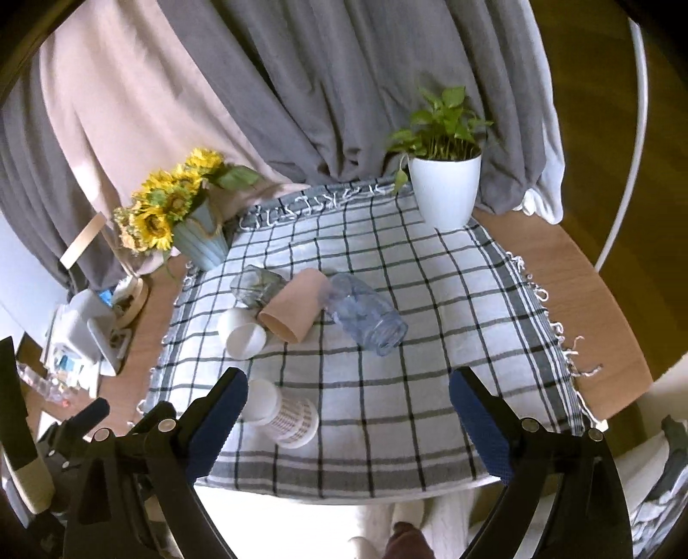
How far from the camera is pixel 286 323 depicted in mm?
351

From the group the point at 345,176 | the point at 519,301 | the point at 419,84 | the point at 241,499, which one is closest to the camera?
the point at 241,499

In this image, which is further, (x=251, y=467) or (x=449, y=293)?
(x=449, y=293)

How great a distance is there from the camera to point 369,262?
47.7 centimetres

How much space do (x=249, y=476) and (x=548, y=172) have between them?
2.462 ft

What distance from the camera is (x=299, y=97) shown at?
423 millimetres

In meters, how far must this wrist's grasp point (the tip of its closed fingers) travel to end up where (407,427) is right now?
0.21

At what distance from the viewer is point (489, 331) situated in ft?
1.10

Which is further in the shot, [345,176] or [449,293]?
[345,176]

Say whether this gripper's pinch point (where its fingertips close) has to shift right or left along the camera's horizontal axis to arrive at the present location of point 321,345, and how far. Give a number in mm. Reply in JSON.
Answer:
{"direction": "left", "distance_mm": 39}

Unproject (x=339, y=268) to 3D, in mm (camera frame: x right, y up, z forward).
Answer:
(-15, 49, 484)

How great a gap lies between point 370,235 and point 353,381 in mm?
301

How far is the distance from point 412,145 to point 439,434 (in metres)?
0.42

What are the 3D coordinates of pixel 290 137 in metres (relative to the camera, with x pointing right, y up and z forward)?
(-0.125, 0.343, 0.494)

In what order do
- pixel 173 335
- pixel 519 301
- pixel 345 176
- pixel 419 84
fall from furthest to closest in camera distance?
pixel 345 176, pixel 173 335, pixel 419 84, pixel 519 301

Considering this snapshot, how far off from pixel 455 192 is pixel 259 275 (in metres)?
0.38

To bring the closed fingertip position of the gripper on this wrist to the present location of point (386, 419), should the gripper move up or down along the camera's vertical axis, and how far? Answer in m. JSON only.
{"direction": "down", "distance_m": 0.114}

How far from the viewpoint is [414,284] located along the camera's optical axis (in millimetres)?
422

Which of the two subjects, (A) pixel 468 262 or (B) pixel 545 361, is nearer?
(B) pixel 545 361

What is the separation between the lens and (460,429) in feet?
0.87

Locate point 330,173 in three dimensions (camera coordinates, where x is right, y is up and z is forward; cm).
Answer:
(-4.1, 29.4, 59.2)

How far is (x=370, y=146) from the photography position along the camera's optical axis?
1.634ft

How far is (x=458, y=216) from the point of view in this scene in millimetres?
463

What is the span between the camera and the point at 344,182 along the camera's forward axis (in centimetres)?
61.0

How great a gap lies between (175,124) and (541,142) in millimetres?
779

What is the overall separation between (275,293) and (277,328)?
5.8 cm

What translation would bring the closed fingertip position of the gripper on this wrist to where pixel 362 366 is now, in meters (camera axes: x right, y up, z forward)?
(0.019, -0.059, 0.222)
